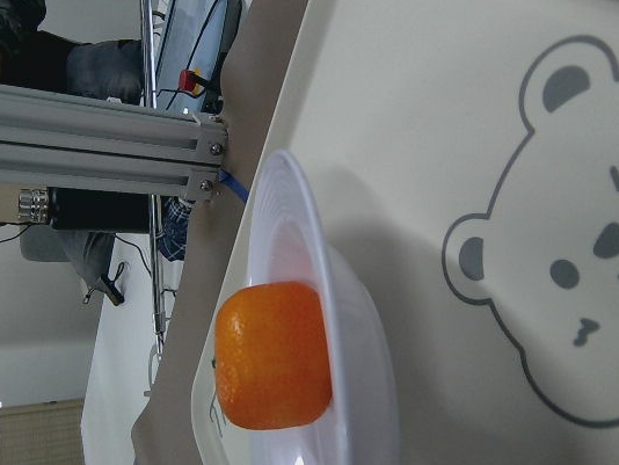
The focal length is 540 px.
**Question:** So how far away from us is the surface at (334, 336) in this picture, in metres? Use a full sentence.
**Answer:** The surface at (334, 336) has a depth from the camera of 0.157 metres.

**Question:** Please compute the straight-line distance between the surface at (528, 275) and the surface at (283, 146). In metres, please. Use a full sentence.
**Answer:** The distance separating the surface at (528, 275) and the surface at (283, 146) is roughly 0.191 metres.

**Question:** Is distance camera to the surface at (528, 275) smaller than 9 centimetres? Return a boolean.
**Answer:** False

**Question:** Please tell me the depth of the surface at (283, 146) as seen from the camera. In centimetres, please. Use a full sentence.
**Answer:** The surface at (283, 146) has a depth from the camera of 34.2 centimetres.

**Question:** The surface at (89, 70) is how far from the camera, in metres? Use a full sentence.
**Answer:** In this image, the depth of the surface at (89, 70) is roughly 1.202 metres.

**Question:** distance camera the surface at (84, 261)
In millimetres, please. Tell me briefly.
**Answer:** The surface at (84, 261) sits 1370 millimetres from the camera.

